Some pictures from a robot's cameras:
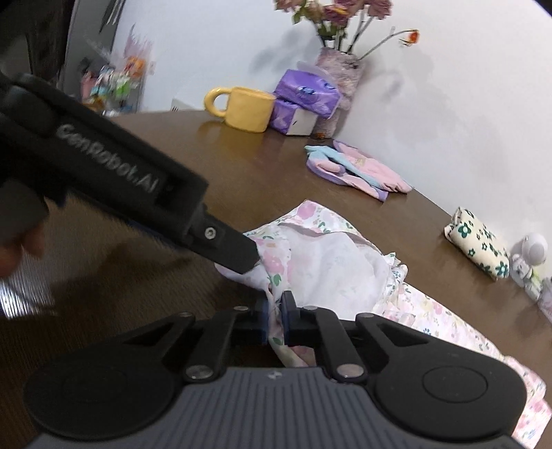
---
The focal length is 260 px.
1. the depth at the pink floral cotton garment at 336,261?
About 7 inches from the camera.
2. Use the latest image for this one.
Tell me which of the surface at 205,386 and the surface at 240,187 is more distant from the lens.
the surface at 240,187
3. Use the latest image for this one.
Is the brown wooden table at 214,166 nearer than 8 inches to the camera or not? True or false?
False
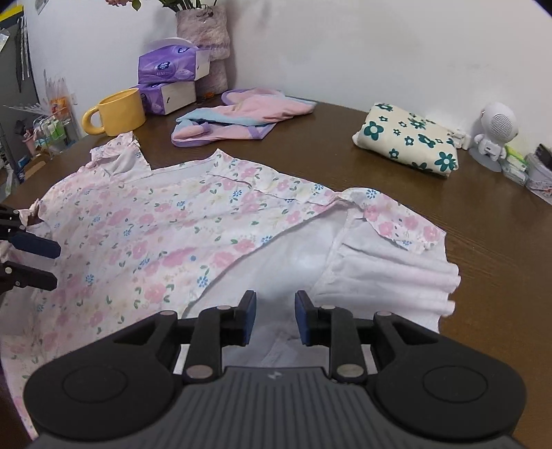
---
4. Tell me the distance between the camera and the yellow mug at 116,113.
Close to 16 inches.
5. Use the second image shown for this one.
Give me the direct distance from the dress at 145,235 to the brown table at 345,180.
9 inches or so.
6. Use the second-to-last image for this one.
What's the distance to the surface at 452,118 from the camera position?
19 inches from the camera.
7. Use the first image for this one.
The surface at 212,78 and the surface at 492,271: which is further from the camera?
Farther: the surface at 212,78
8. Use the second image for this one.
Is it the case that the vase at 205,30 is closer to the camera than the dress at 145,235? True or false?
False
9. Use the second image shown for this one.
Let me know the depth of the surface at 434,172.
Around 12 inches.
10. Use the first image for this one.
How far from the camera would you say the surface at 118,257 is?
Roughly 7 inches.
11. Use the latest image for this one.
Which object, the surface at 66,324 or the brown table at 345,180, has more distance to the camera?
I'd go with the brown table at 345,180.
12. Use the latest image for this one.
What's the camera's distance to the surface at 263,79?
I'd estimate 22 inches.
